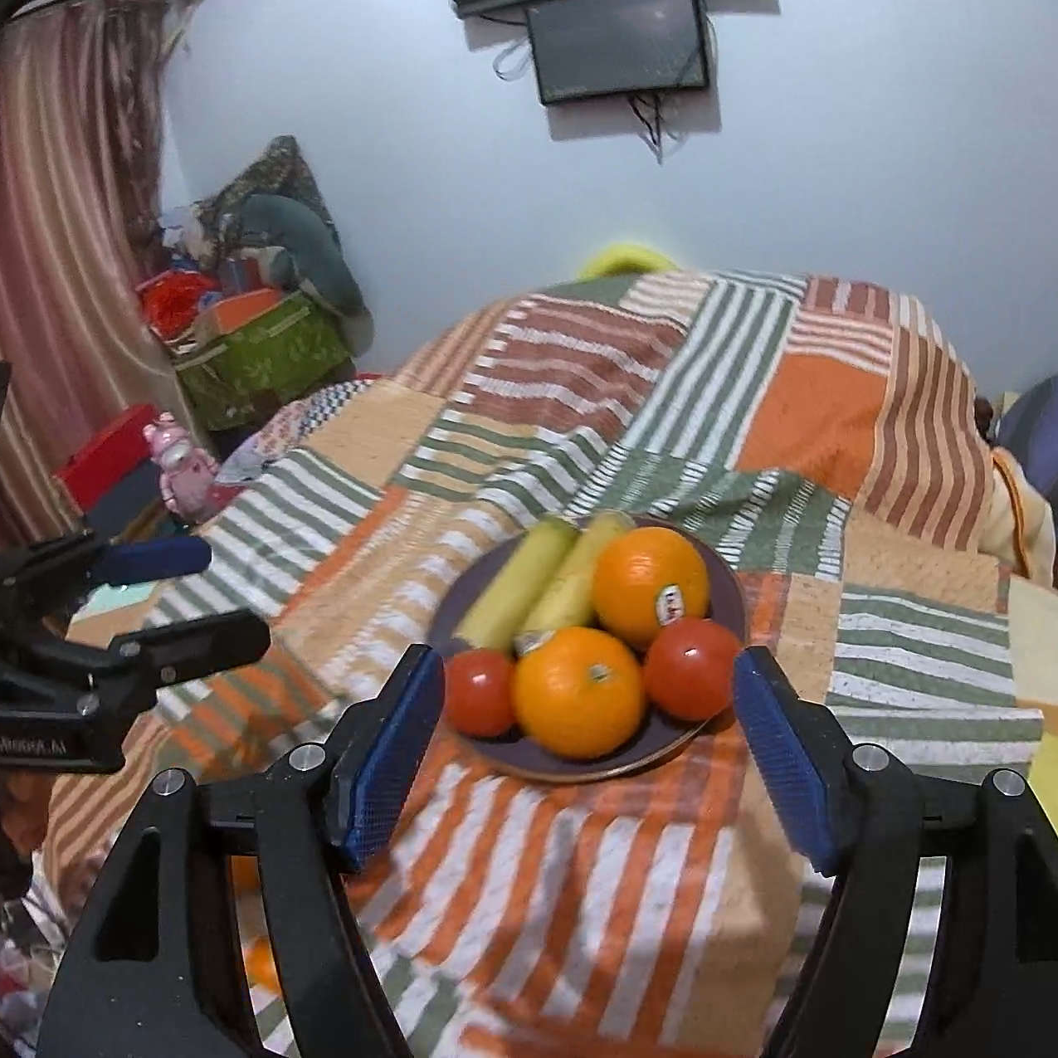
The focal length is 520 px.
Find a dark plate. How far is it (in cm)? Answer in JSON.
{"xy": [662, 738], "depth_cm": 23.3}
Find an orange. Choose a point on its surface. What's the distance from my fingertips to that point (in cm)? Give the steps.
Where the fingertips would meet: at (588, 671), depth ≈ 12.9 cm
Orange: at (579, 699), depth ≈ 22.2 cm
Forward = object depth − fingertip depth = 22.2 − 12.9 = 9.3 cm
Right of the fingertips ≈ -0.3 cm
Down from the fingertips ≈ 4.0 cm
Straight-line distance = √(forward² + right² + down²) = √(9.3² + (-0.3)² + 4.0²) = 10.1 cm
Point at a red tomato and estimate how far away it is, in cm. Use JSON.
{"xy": [689, 659], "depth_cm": 22.1}
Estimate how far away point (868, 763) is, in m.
0.068
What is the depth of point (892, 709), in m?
0.226
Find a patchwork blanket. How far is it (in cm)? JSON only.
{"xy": [796, 419], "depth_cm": 41.4}
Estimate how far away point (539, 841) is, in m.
0.202
